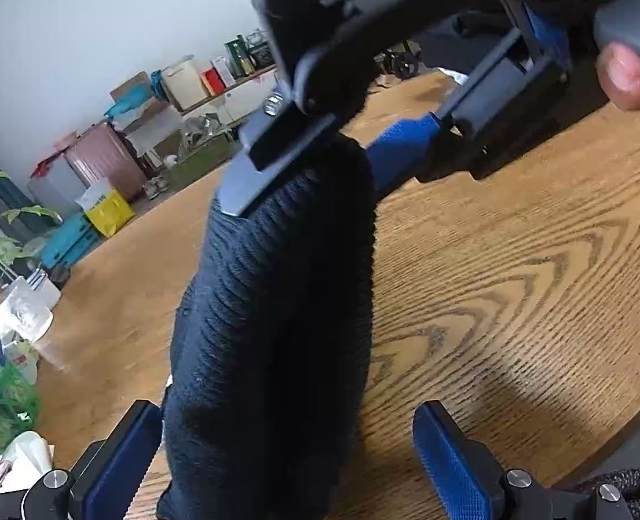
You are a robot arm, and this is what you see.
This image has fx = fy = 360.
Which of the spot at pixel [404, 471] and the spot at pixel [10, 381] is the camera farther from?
The spot at pixel [10, 381]
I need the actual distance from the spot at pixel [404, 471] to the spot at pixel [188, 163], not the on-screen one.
About 2.03 m
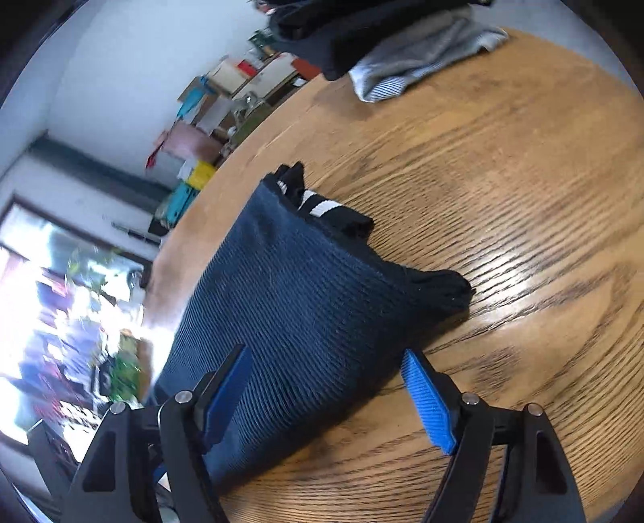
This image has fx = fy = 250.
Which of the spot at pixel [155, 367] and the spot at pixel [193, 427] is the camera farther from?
The spot at pixel [155, 367]
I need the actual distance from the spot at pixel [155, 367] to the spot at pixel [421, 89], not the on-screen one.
About 0.63 m
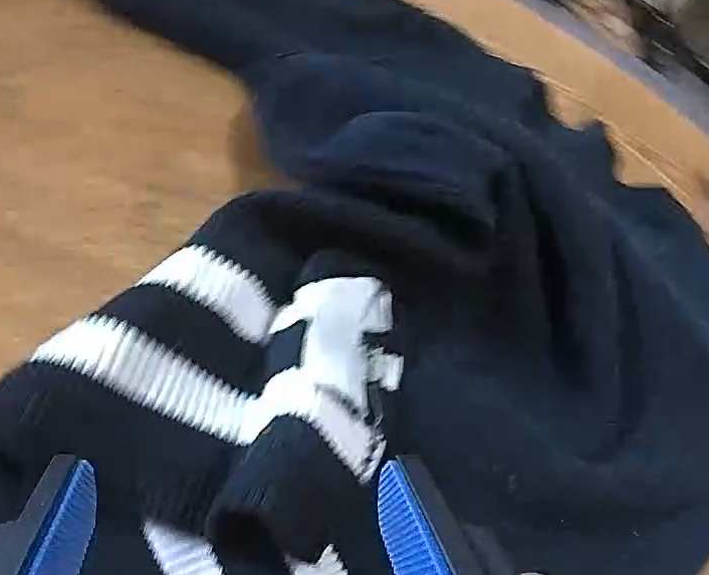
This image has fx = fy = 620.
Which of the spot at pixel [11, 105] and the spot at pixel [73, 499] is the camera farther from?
The spot at pixel [11, 105]
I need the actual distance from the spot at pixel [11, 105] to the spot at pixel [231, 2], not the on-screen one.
About 0.14 m
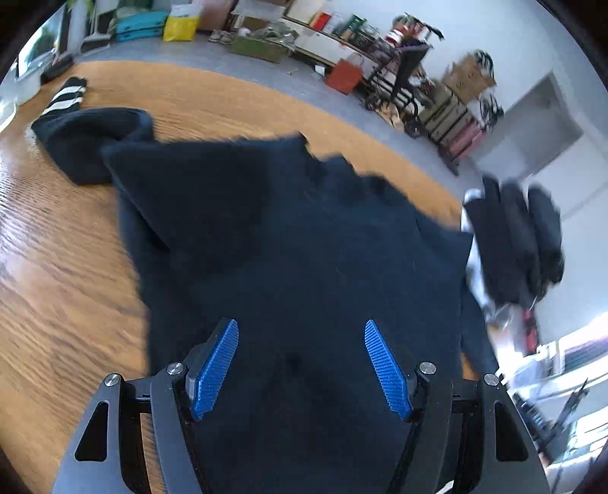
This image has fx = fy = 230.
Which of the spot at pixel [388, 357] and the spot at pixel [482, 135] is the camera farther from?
The spot at pixel [482, 135]
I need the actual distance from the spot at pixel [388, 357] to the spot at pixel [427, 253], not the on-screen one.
About 0.22 m
